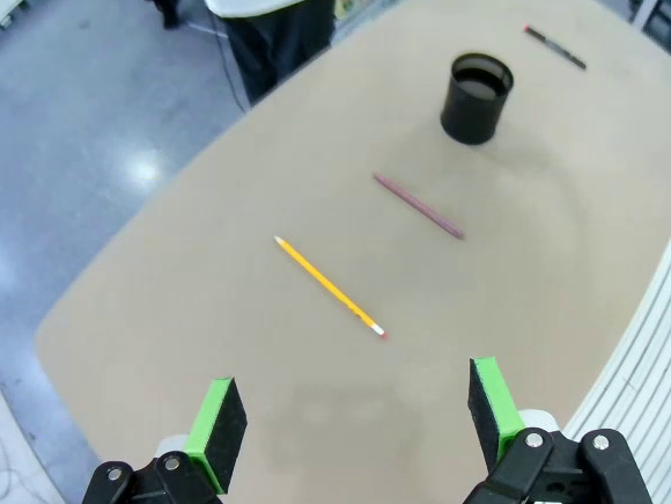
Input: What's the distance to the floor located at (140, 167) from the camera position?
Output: ~172.7 cm.
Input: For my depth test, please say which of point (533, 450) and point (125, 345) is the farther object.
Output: Point (125, 345).
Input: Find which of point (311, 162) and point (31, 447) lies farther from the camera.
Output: Point (31, 447).
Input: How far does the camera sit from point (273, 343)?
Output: ~48.2 cm.
